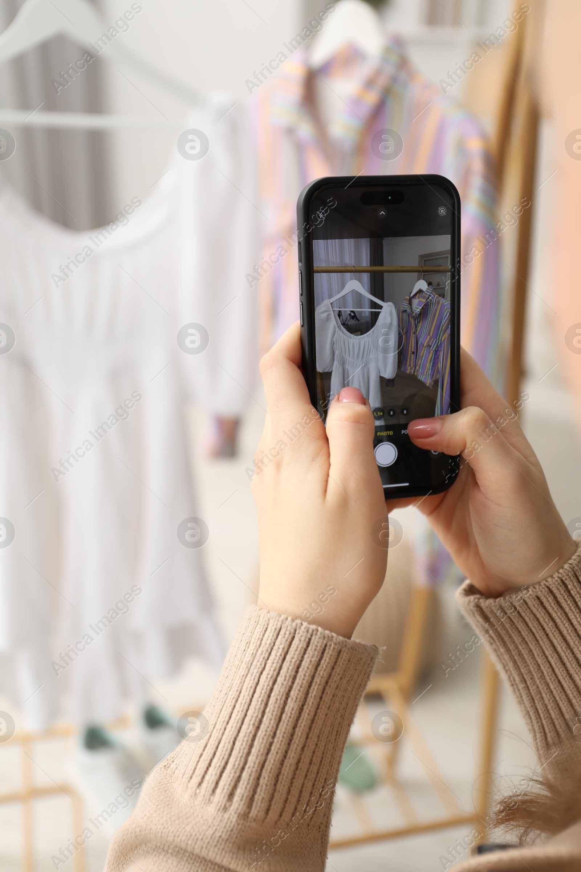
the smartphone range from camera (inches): 15
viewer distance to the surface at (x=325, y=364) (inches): 15
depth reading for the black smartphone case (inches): 15
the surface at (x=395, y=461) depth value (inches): 16
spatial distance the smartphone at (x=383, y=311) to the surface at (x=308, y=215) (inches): 2
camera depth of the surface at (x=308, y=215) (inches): 15
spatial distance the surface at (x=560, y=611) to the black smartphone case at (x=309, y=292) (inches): 7
